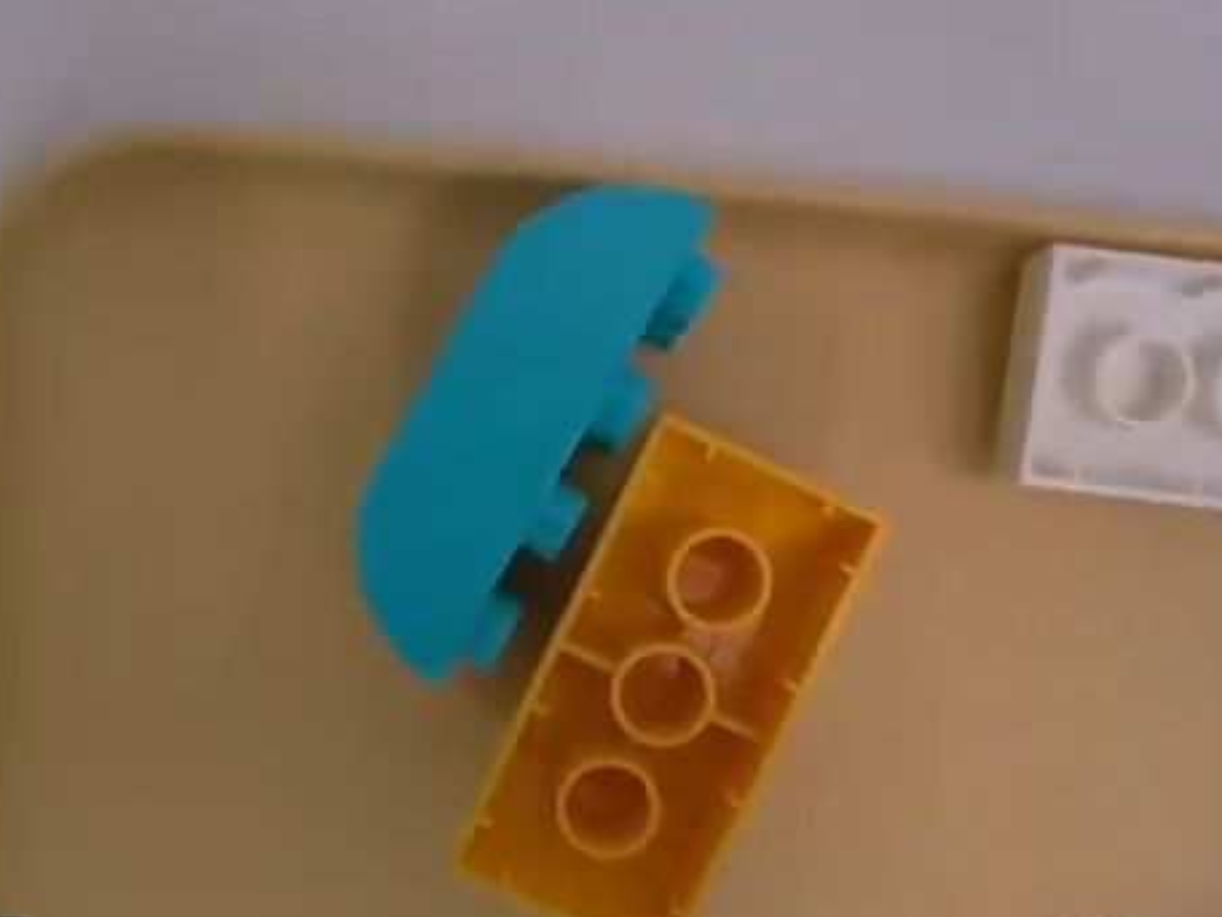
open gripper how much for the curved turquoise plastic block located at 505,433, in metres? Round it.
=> Somewhere near 0.02 metres.
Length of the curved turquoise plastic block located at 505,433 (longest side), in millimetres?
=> Looks like 62 millimetres.
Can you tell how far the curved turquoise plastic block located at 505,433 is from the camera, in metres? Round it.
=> It's 0.12 metres away.
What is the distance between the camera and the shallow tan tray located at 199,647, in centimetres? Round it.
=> The depth is 16 centimetres.
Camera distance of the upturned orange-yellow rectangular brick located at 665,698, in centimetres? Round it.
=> Maybe 14 centimetres.
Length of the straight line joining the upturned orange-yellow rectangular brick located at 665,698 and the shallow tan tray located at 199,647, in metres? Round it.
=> They're about 0.07 metres apart.
